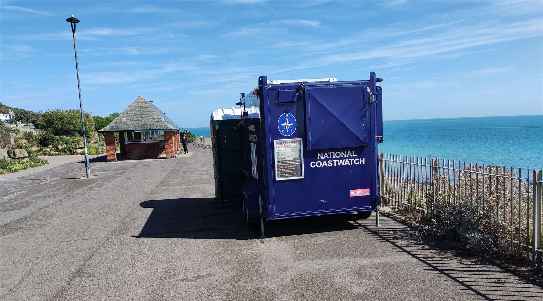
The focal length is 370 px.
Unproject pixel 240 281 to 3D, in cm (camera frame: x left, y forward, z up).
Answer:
(43, 509, -182)

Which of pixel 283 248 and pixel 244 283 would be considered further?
pixel 283 248

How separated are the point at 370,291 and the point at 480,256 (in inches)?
83.5

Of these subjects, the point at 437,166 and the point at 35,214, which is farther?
the point at 35,214

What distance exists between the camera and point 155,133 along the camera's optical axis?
30312mm

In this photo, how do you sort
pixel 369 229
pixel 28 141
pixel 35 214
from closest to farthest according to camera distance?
pixel 369 229, pixel 35 214, pixel 28 141

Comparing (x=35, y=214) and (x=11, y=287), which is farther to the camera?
(x=35, y=214)

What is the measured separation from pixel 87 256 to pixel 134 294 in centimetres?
227

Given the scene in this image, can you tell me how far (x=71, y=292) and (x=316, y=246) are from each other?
3.81 m

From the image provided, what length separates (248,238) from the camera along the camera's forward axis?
7.21 metres

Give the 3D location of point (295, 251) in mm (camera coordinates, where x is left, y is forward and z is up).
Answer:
(-418, 6297, -1722)

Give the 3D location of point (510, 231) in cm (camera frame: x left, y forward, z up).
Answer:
(-353, 543, -120)

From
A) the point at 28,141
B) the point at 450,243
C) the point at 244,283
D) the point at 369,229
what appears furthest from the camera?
the point at 28,141

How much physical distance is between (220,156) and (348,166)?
12.6 feet

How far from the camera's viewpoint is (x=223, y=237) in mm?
7324

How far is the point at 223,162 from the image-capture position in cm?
969

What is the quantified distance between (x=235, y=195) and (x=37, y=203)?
23.3 feet

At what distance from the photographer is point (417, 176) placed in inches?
300

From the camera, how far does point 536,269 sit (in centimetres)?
486

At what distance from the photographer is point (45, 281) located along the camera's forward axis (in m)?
5.52

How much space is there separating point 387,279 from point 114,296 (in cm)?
362

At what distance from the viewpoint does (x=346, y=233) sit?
23.6ft

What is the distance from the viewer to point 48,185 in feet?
53.2
